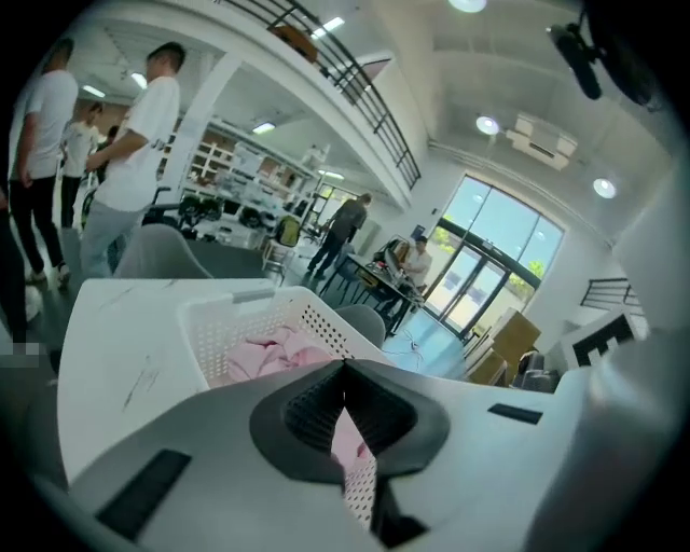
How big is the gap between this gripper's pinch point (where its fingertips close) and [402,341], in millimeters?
2861

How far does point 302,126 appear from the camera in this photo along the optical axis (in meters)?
2.544

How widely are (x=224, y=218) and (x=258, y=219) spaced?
55.8 cm

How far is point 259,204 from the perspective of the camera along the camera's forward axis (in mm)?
2301

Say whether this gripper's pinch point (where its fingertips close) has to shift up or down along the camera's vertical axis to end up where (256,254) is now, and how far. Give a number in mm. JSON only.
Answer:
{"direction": "up", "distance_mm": 438}

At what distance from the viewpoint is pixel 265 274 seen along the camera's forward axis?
7.493 ft

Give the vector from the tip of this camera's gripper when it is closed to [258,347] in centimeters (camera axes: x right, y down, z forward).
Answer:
(-17.2, 8.4, 16.9)

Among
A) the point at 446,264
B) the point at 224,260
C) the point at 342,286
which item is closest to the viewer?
the point at 224,260

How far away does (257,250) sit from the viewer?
288.1 centimetres

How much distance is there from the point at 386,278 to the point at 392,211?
4.061m

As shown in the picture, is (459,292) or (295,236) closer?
(295,236)

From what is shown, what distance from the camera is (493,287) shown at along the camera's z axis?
363.2 cm

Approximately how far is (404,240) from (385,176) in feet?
6.200

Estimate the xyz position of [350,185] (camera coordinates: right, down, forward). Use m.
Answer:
(0.309, -3.939, 6.549)

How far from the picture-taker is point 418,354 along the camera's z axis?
7.997 ft

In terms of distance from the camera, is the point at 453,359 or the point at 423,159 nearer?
the point at 453,359

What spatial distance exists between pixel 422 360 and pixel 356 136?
4097 mm

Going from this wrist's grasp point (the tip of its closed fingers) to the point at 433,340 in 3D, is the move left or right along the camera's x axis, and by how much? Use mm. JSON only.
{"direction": "right", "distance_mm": 1944}

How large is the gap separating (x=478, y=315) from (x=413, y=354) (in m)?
2.994

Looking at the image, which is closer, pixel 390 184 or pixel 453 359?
pixel 453 359

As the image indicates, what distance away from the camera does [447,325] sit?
4181 millimetres

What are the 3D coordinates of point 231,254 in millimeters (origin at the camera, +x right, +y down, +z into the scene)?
(-1765, -340, 2260)

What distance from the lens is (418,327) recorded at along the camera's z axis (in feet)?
11.185

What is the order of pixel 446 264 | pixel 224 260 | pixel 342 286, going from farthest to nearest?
pixel 446 264, pixel 342 286, pixel 224 260

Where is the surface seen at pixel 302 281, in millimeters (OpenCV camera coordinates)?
(-691, 90, 2676)

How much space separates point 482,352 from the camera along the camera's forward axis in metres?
2.511

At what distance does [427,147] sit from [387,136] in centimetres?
228.3
